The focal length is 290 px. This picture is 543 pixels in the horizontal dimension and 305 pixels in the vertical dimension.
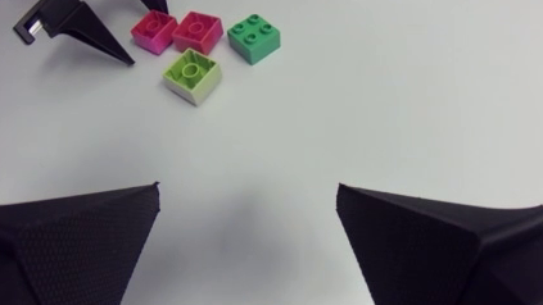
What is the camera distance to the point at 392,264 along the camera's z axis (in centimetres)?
7.7

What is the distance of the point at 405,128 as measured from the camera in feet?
0.67

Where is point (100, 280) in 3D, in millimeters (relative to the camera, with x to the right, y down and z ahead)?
(-46, 37, 66)

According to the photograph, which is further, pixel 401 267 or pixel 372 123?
pixel 372 123

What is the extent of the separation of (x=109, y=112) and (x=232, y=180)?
4.86 inches

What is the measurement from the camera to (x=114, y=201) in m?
0.08

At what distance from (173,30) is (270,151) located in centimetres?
14.3

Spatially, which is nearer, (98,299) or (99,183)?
(98,299)

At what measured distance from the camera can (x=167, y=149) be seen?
0.671 feet

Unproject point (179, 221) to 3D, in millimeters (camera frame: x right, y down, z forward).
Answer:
(-61, 47, 185)

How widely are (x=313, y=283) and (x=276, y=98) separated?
0.14 metres

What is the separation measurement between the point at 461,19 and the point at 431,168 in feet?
0.62

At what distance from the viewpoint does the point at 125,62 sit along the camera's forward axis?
22.2cm

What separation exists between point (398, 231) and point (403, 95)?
6.74 inches

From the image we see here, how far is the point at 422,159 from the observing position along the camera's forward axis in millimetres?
195

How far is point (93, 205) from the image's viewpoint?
6.7 centimetres

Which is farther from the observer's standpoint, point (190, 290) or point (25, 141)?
point (25, 141)

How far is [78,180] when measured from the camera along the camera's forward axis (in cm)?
19.6

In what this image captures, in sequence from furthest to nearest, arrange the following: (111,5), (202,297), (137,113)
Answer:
1. (111,5)
2. (137,113)
3. (202,297)

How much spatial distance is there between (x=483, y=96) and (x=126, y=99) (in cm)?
31.8

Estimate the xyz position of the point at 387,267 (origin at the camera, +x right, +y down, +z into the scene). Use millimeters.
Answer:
(35, 36, 80)

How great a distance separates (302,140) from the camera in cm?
20.5

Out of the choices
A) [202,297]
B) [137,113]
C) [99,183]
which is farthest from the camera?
[137,113]
